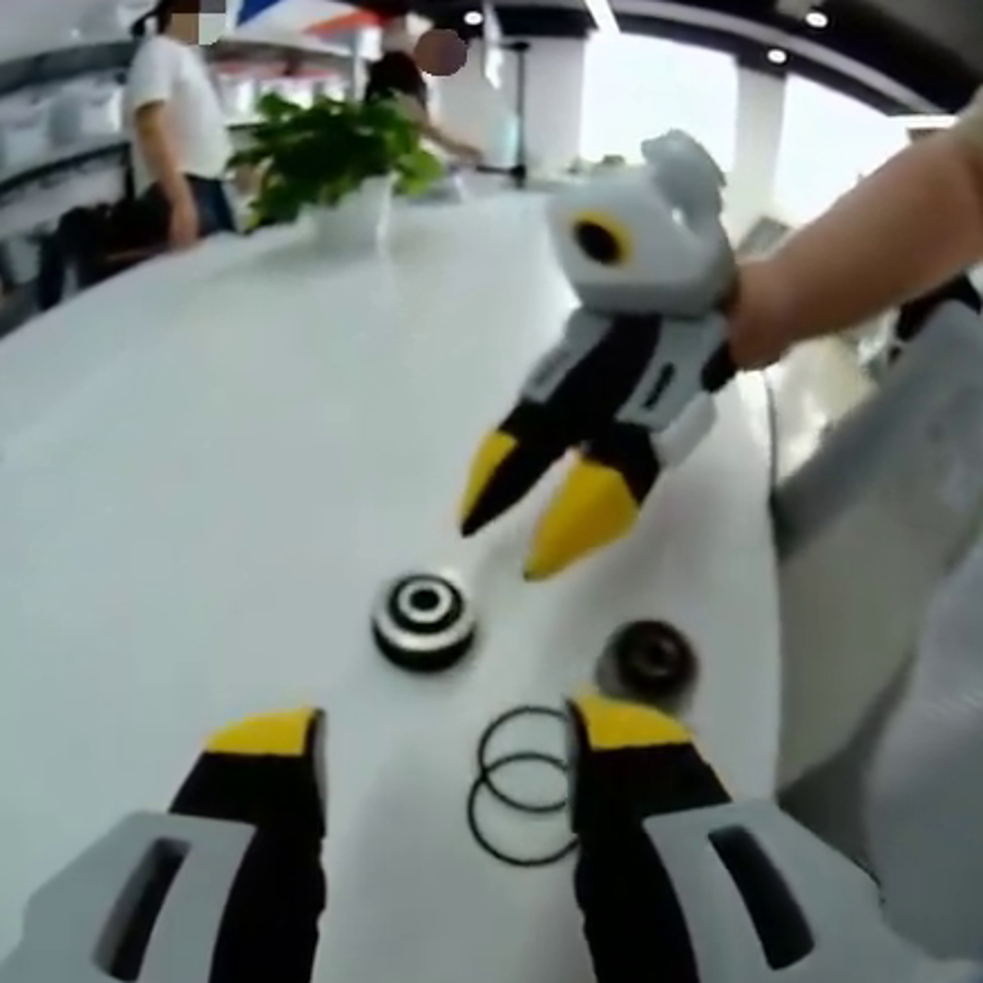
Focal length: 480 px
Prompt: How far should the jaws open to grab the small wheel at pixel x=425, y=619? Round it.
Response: 4cm

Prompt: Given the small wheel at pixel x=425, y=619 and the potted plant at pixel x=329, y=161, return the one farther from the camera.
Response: the potted plant

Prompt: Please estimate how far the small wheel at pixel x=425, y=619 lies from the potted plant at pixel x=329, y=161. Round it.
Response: 71cm

